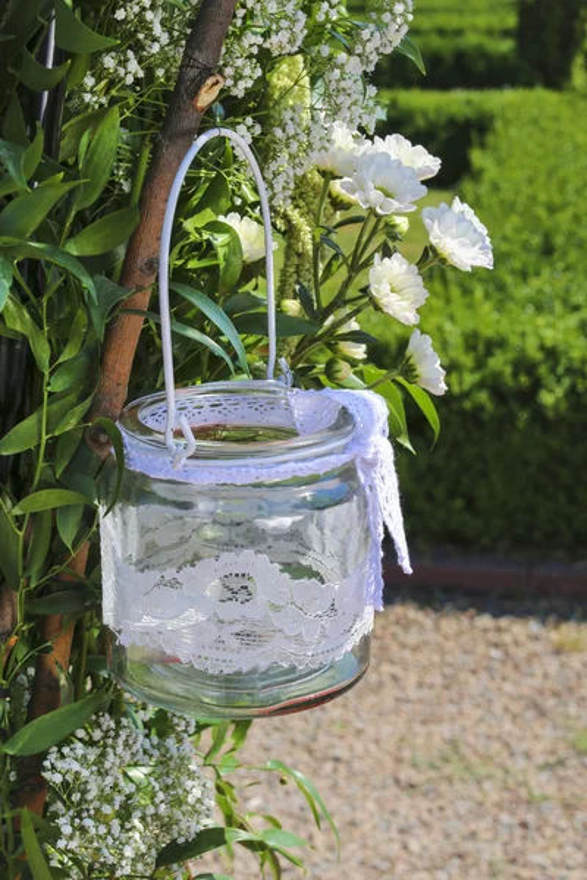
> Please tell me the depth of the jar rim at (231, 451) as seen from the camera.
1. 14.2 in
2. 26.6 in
2. 26.6 in
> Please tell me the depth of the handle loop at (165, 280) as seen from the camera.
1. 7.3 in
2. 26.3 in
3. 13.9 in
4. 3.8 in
2. 26.3 in
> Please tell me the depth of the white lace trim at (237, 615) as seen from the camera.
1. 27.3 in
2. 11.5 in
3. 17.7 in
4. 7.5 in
1. 27.3 in
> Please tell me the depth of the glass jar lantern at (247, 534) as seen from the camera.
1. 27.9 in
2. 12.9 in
1. 27.9 in
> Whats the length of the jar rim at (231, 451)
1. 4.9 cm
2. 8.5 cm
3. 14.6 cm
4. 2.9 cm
2. 8.5 cm
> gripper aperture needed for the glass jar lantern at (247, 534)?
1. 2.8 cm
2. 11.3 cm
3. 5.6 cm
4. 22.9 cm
2. 11.3 cm
